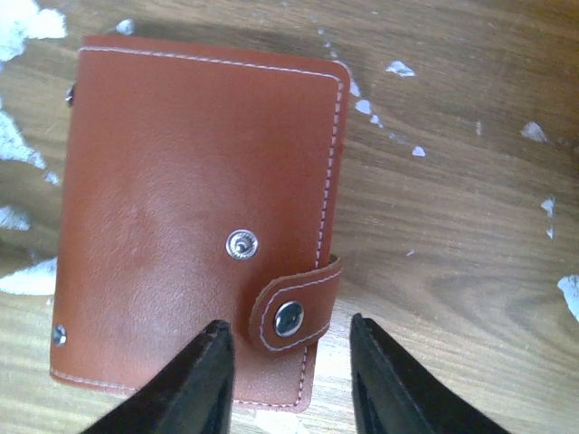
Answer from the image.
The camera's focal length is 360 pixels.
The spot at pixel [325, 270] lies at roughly 9.9 cm from the camera.
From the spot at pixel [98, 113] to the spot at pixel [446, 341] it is 13.5 cm.
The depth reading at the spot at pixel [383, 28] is 10.9 cm.
